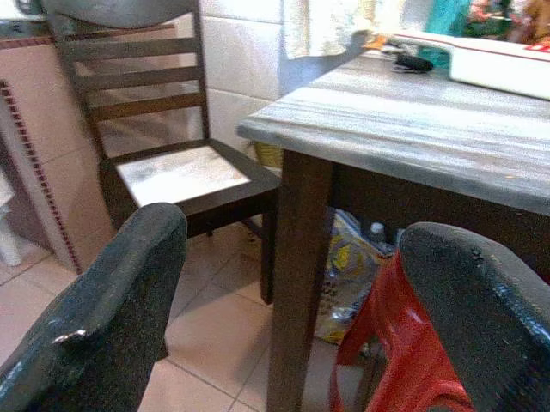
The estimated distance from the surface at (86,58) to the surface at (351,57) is 26 inches.
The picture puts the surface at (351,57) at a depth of 35 inches.
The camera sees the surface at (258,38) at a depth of 40 inches.
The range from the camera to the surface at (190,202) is 30 inches.
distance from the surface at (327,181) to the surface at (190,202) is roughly 18 inches
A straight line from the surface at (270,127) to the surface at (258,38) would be 31 inches long.
